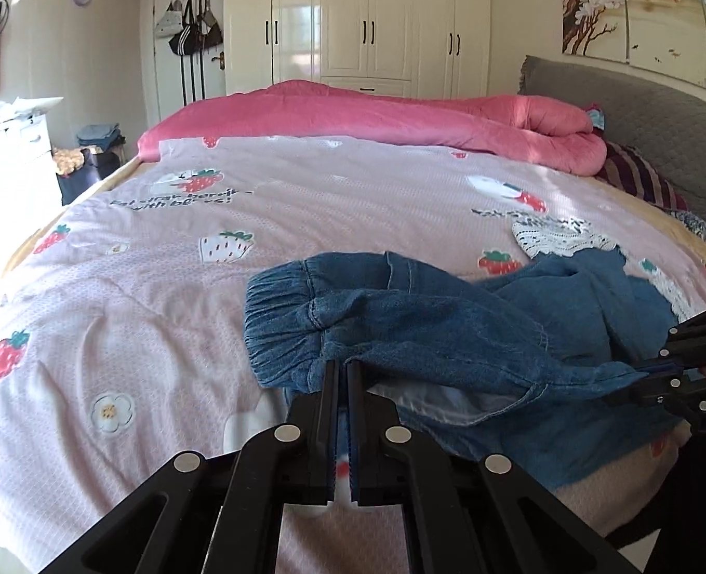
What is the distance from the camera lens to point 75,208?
388 mm

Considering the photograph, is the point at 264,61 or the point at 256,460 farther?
the point at 264,61

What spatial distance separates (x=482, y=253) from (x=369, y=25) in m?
2.722

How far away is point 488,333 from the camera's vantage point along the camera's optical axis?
0.132 m

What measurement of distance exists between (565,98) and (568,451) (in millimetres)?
2164

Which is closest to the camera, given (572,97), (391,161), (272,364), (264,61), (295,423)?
(295,423)

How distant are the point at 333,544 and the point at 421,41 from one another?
3.119 meters

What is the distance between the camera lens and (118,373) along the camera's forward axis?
174 mm

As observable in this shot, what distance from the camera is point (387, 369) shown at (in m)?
0.120

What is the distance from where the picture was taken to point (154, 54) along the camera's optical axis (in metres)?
2.113

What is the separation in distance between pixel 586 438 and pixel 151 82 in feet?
12.380

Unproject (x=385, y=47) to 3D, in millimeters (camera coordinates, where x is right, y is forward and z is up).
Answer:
(302, 2164, 2052)

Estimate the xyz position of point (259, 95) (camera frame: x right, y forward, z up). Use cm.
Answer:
(-28.0, 82.5, 58.9)

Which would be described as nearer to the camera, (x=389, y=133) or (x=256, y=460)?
(x=256, y=460)

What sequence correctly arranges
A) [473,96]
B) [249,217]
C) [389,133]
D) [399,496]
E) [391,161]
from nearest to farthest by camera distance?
[399,496]
[249,217]
[391,161]
[389,133]
[473,96]

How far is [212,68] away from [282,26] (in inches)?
37.53

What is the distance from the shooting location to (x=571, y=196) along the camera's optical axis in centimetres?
56.1

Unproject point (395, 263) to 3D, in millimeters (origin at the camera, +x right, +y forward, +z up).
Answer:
(26, 191, 14)

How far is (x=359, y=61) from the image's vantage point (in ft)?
7.293

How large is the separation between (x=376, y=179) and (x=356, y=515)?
0.483 metres

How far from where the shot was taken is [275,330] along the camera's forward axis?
139 millimetres

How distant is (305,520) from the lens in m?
0.125
